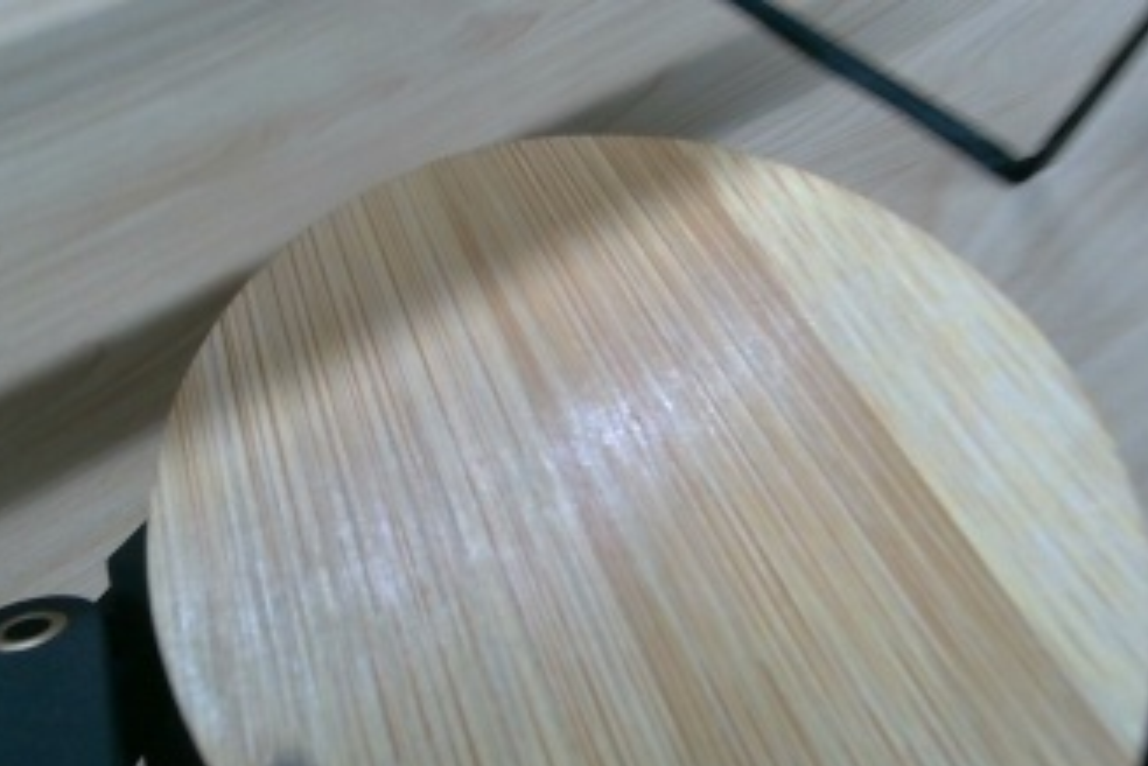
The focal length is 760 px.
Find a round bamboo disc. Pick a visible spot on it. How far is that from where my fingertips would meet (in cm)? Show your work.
Where the fingertips would meet: at (562, 463), depth ≈ 11.2 cm
Round bamboo disc: at (663, 508), depth ≈ 6.5 cm
Forward = object depth - fingertip depth = 6.5 - 11.2 = -4.7 cm
Right of the fingertips ≈ 0.4 cm
Down from the fingertips ≈ 0.1 cm
Distance = sqrt(forward^2 + right^2 + down^2) = sqrt((-4.7)^2 + 0.4^2 + 0.1^2) = 4.7 cm
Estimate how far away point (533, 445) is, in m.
0.069
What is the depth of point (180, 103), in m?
0.355
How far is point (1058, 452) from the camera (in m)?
0.066
